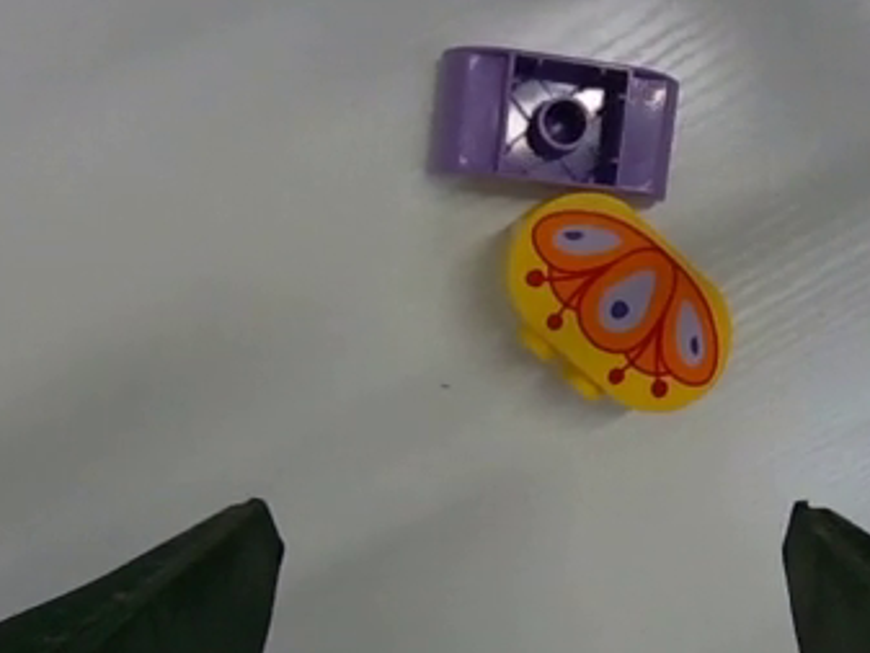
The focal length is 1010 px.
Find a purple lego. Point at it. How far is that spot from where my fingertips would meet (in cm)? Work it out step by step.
Where the fingertips would meet: at (526, 527), depth ≈ 14.9 cm
Purple lego: at (543, 117), depth ≈ 25.3 cm
Ahead = object depth − fingertip depth = 25.3 − 14.9 = 10.4 cm
Right of the fingertips ≈ -0.1 cm
Down from the fingertips ≈ -9.0 cm
Straight-line distance = √(ahead² + right² + down²) = √(10.4² + (-0.1)² + (-9.0)²) = 13.8 cm
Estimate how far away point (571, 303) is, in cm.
25.2
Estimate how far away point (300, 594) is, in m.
0.282
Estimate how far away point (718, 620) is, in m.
0.303
